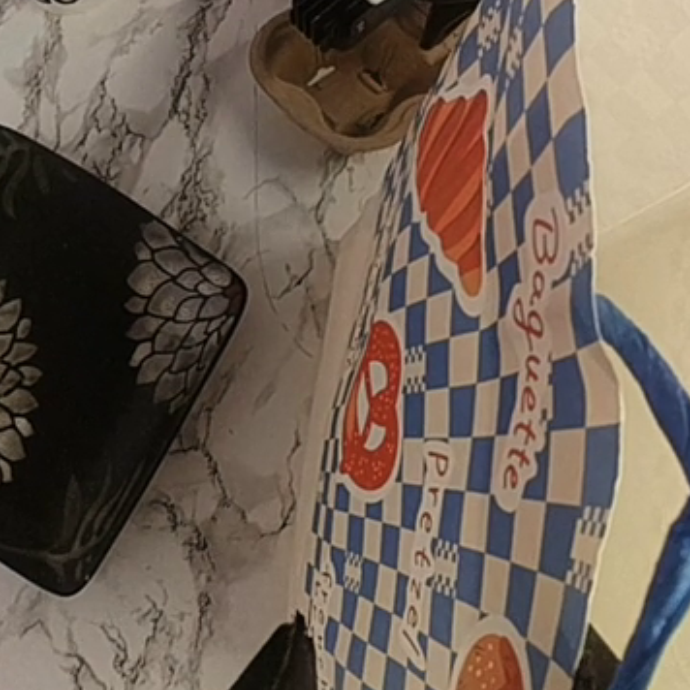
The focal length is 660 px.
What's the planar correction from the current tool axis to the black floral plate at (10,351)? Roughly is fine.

left 22 centimeters, down 5 centimeters

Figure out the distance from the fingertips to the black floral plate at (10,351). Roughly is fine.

30 centimeters

